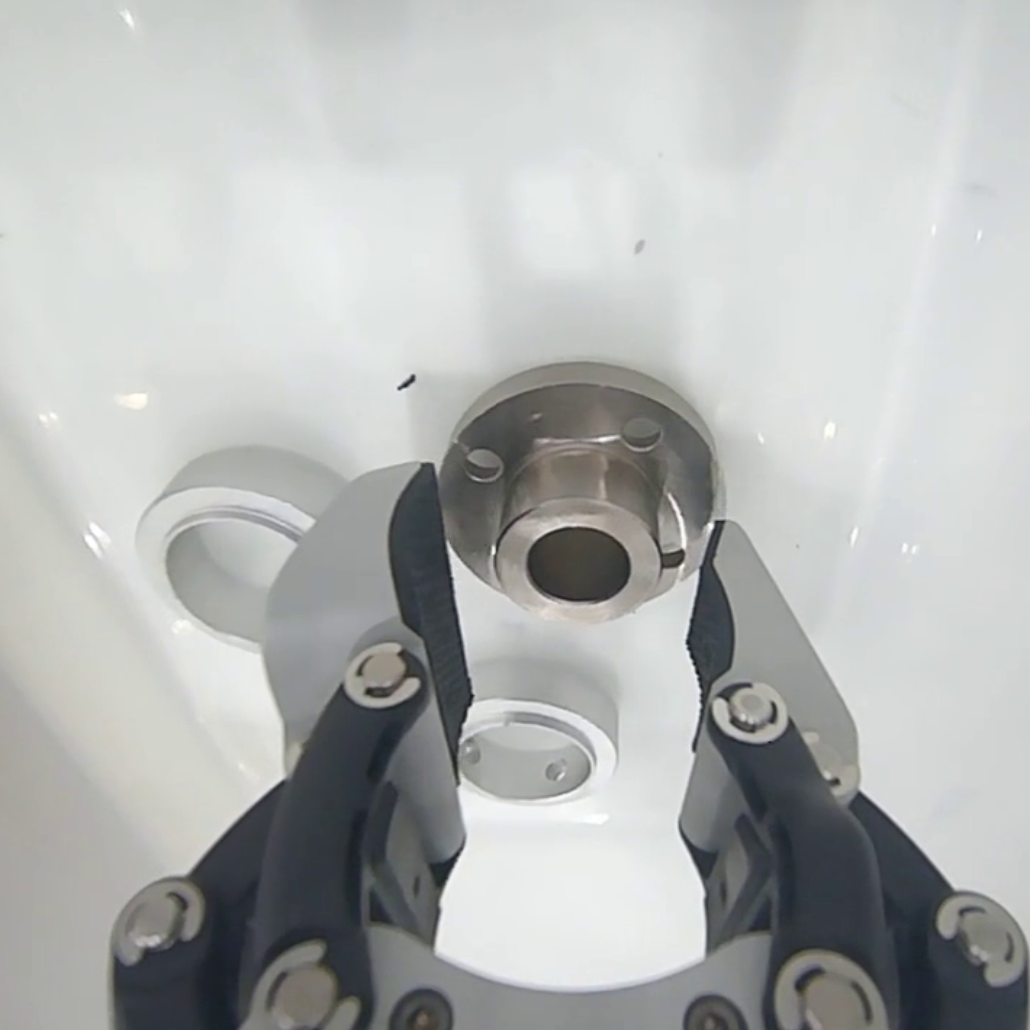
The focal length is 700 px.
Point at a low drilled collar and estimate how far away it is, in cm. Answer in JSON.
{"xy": [531, 743], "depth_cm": 18.8}
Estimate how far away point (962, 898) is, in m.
0.072
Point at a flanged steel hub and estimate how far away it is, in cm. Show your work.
Location: (592, 475)
Edges: (555, 366), (606, 620)
Apparent size = √((606 - 555)² + (620 - 366)²) = 259 px
True size ≈ 4.7 cm
Distance = focal length × true size / apparent size = 700 × 4.7 / 259 = 12.7 cm
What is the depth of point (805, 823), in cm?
7.4
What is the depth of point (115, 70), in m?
0.099
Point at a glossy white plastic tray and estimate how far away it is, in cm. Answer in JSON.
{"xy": [676, 54], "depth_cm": 9.6}
